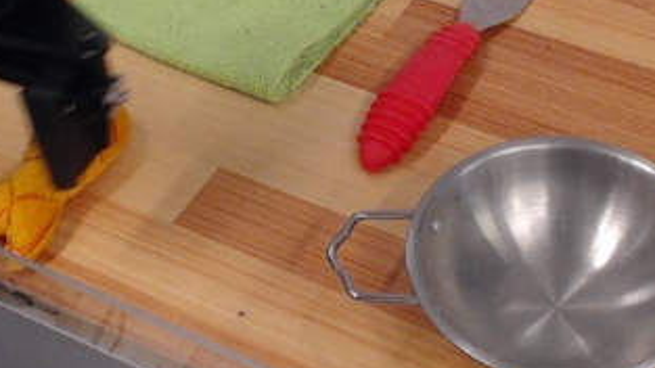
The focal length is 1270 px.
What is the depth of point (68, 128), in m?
0.395
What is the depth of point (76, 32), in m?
0.381
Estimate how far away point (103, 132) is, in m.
0.430
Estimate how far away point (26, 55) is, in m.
0.402
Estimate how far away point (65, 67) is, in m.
0.387
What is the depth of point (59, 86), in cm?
38.6
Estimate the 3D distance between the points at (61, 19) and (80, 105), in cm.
2.9
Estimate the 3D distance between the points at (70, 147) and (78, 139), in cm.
1.7
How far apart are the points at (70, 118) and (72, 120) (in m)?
0.002
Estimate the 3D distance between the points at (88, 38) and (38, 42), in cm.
1.5
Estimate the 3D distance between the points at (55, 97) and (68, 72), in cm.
0.9
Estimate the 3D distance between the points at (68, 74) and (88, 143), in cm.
4.4
